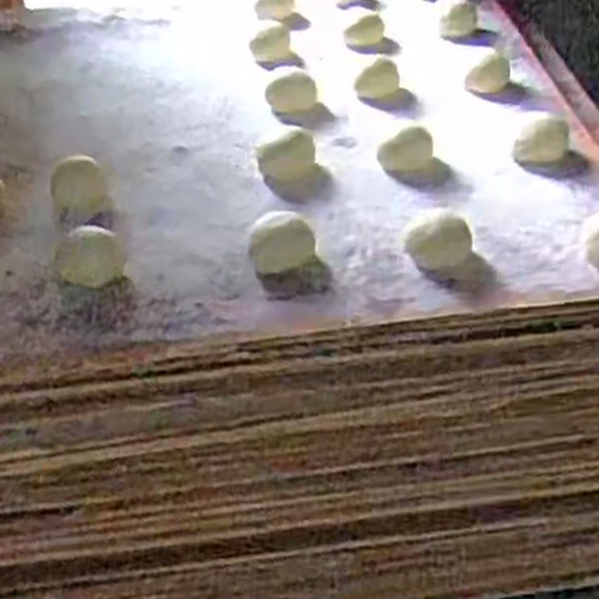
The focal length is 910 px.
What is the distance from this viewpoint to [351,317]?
1.403ft

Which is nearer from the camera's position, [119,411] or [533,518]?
[119,411]

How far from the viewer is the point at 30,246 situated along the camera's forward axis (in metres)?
0.485

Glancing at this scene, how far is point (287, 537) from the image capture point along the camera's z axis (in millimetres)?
511

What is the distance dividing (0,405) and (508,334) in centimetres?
24.2

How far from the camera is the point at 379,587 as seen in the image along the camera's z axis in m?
0.537

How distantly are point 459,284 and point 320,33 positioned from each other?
0.310 meters

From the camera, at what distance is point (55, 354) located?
0.426m

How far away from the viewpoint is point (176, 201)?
20.27 inches

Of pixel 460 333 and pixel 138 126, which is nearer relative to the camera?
pixel 460 333

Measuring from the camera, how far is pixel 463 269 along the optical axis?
44.9cm

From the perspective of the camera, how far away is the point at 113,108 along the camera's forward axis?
0.614 metres

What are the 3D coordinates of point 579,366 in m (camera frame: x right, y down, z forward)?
(0.138, 0.032, 0.455)

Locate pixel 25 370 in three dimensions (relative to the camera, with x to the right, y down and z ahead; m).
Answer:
(-0.127, 0.032, 0.427)

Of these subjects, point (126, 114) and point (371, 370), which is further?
point (126, 114)

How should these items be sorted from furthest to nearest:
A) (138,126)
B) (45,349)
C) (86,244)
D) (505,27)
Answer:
(505,27), (138,126), (86,244), (45,349)

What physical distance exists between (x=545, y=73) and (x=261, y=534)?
0.357 meters

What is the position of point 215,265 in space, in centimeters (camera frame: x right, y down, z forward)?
(-4.3, -1.8, 46.6)

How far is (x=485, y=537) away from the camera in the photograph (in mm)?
526

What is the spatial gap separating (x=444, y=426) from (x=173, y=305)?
0.494ft

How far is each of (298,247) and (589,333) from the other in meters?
0.147

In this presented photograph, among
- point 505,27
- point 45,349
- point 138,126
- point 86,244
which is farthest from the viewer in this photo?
point 505,27

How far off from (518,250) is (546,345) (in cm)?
5.0
